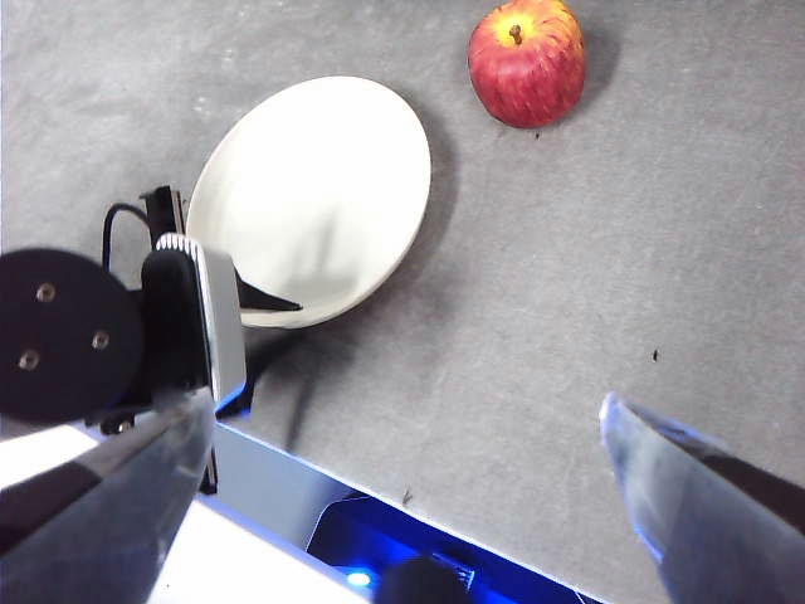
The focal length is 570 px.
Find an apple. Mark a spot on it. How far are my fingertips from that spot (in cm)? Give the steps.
Where the fingertips would meet: pixel (412, 409), depth ≈ 13.4 cm
Apple: pixel (527, 61), depth ≈ 32.8 cm
Ahead = object depth - fingertip depth = 32.8 - 13.4 = 19.4 cm
Right of the fingertips ≈ 6.6 cm
Down from the fingertips ≈ -16.4 cm
Distance = √(ahead² + right² + down²) = √(19.4² + 6.6² + (-16.4)²) = 26.2 cm
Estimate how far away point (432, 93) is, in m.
0.427
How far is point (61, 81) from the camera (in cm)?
62.5
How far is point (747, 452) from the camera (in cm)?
27.9
